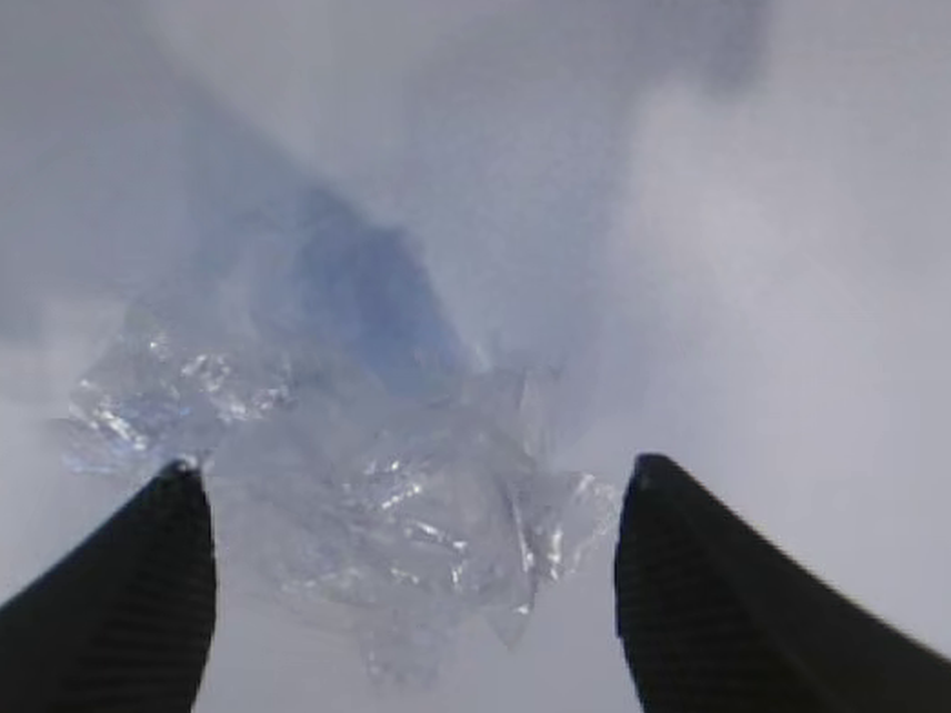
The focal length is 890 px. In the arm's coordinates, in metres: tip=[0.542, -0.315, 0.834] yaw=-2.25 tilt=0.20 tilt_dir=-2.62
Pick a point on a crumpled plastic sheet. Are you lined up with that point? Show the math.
Crumpled plastic sheet: pixel (355, 484)
Going straight down, the gripper lands at: (366, 340)
Error right in the image ≈ -0.003 m
Error up in the image ≈ -0.030 m
Image right, in the arm's axes = (cos(yaw), sin(yaw)) = (cos(-2.25), sin(-2.25)) = (-0.628, -0.778)
Image up, in the arm's axes = (-sin(yaw), cos(yaw)) = (0.778, -0.628)
Move = error right * image right + error up * image up = -0.003 * (-0.628, -0.778) + (-0.030) * (0.778, -0.628) = (-0.021, 0.021) m
New position = tip + move = (0.542, -0.315) + (-0.021, 0.021) = (0.521, -0.294) m
Length of the move = sqrt((-0.021)^2 + 0.021^2) = 0.030 m
Lined up (within 0.02 m)? 0.030 >= 0.02, so no
